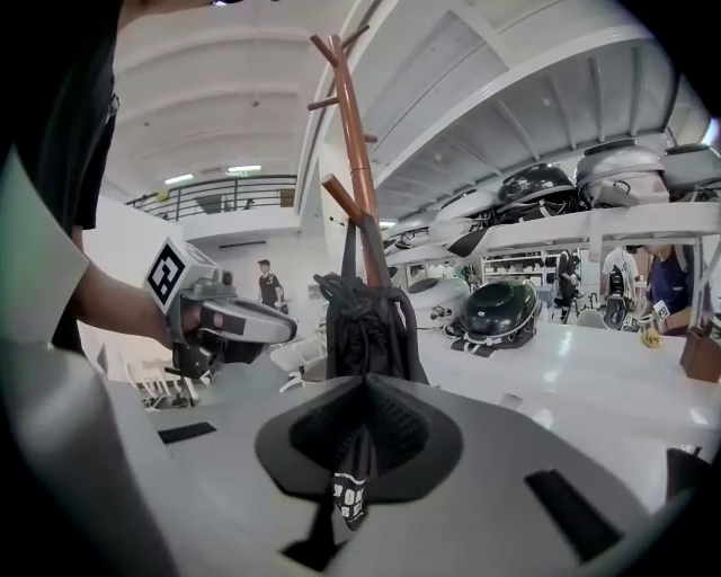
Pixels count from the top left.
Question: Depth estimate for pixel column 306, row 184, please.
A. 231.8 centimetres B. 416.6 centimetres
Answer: A. 231.8 centimetres

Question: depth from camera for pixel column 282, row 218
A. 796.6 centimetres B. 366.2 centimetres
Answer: B. 366.2 centimetres

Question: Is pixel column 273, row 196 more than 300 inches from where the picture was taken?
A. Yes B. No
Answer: B. No

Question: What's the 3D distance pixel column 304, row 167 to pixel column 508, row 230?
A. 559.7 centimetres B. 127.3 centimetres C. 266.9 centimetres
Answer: C. 266.9 centimetres

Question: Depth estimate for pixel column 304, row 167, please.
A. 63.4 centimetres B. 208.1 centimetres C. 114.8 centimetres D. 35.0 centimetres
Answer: B. 208.1 centimetres

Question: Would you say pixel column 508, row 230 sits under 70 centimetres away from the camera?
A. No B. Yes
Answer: B. Yes

